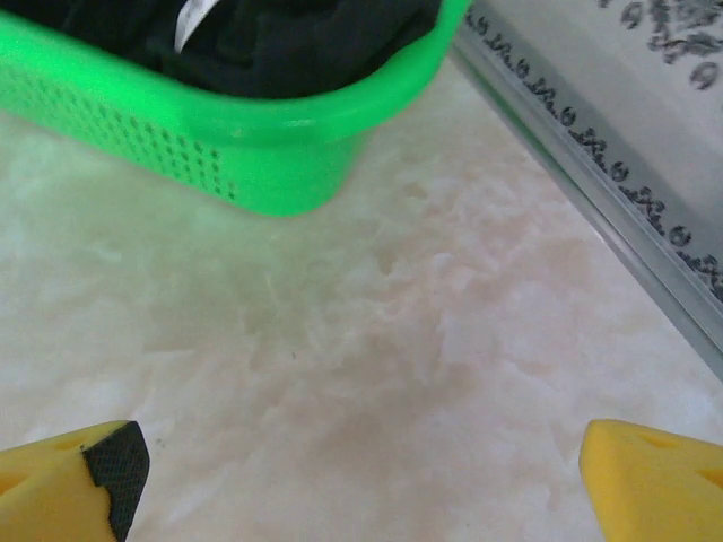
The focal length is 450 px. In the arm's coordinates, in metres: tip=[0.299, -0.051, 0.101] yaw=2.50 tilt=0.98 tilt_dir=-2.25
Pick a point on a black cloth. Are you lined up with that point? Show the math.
Black cloth: at (328, 45)
Where the gripper would land if lowered vertically: (350, 485)
Gap right in the picture ≈ -0.012 m
Gap up in the picture ≈ 0.122 m
Picture right, in the arm's axes = (cos(yaw), sin(yaw)) = (cos(2.50), sin(2.50)) = (-0.801, 0.598)
Picture up, in the arm's axes = (-sin(yaw), cos(yaw)) = (-0.598, -0.801)
Move = gap right × picture right + gap up × picture up = -0.012 × (-0.801, 0.598) + 0.122 × (-0.598, -0.801) = (-0.063, -0.105) m
New position = tip + move = (0.299, -0.051) + (-0.063, -0.105) = (0.236, -0.156) m
Distance to move = √((-0.063)² + (-0.105)²) = 0.122 m
Lined up (within 0.02 m)? 0.122 ≥ 0.02, so no
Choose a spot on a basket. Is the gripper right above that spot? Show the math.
Basket: at (292, 172)
Where the gripper would land if lowered vertically: (350, 485)
Gap right in the picture ≈ -0.027 m
Gap up in the picture ≈ 0.112 m
Picture right, in the arm's axes = (cos(yaw), sin(yaw)) = (cos(2.50), sin(2.50)) = (-0.801, 0.598)
Picture up, in the arm's axes = (-sin(yaw), cos(yaw)) = (-0.598, -0.801)
Move = gap right × picture right + gap up × picture up = -0.027 × (-0.801, 0.598) + 0.112 × (-0.598, -0.801) = (-0.045, -0.106) m
New position = tip + move = (0.299, -0.051) + (-0.045, -0.106) = (0.254, -0.157) m
Distance to move = √((-0.045)² + (-0.106)²) = 0.115 m
Lined up (within 0.02 m)? 0.115 ≥ 0.02, so no
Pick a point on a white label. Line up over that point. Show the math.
White label: at (189, 17)
Where the gripper would land if lowered vertically: (350, 485)
Gap right in the picture ≈ -0.074 m
Gap up in the picture ≈ 0.178 m
Picture right, in the arm's axes = (cos(yaw), sin(yaw)) = (cos(2.50), sin(2.50)) = (-0.801, 0.598)
Picture up, in the arm's axes = (-sin(yaw), cos(yaw)) = (-0.598, -0.801)
Move = gap right × picture right + gap up × picture up = -0.074 × (-0.801, 0.598) + 0.178 × (-0.598, -0.801) = (-0.047, -0.187) m
New position = tip + move = (0.299, -0.051) + (-0.047, -0.187) = (0.252, -0.238) m
Distance to move = √((-0.047)² + (-0.187)²) = 0.193 m
Already lined up (within 0.02 m)? 0.193 ≥ 0.02, so no
